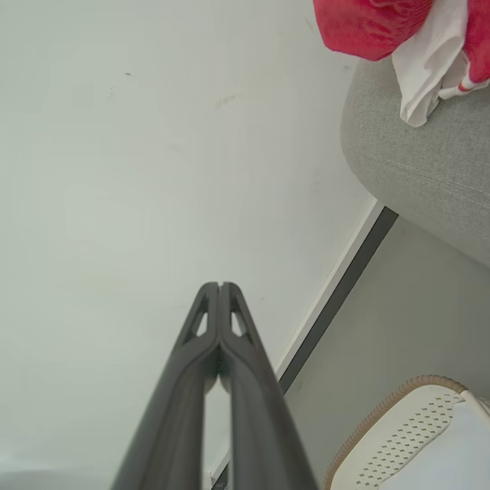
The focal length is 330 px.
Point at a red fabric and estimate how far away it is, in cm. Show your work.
Location: (365, 26)
Endpoints: (319, 30), (417, 30)
Size in the image = 417 - 319 = 98 px
Actual size: about 6.8 cm
Distance from the camera = focal length * actual size / size in the image = 330 * 6.8 / 98 = 22.9 cm
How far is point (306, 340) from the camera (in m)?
0.830
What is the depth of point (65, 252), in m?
0.669
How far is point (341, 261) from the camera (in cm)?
74.3
